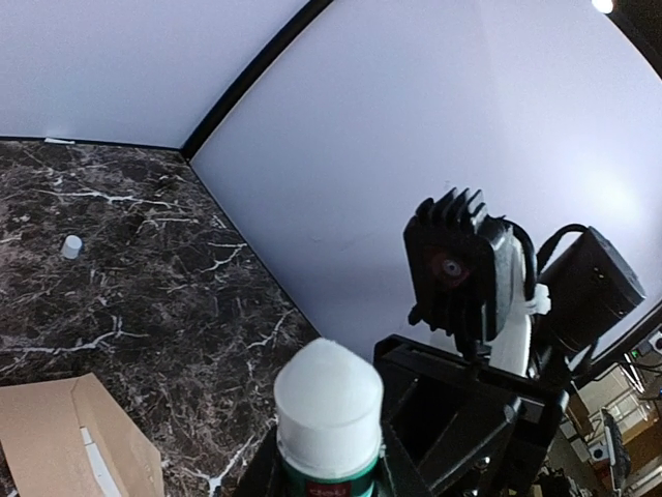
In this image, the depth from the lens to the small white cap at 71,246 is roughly 15.2 inches.
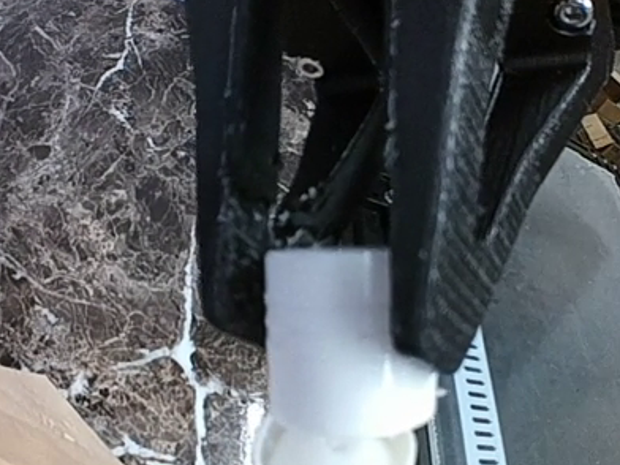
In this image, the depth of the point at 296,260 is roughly 2.4 inches.
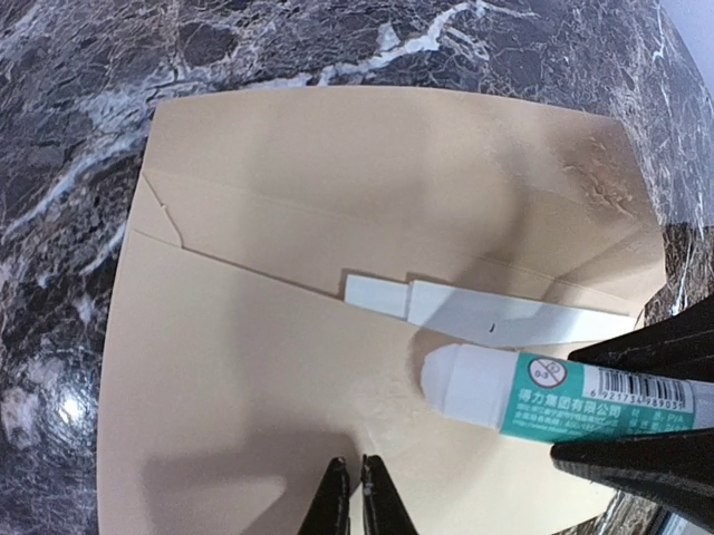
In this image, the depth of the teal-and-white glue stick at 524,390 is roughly 3.3 inches.
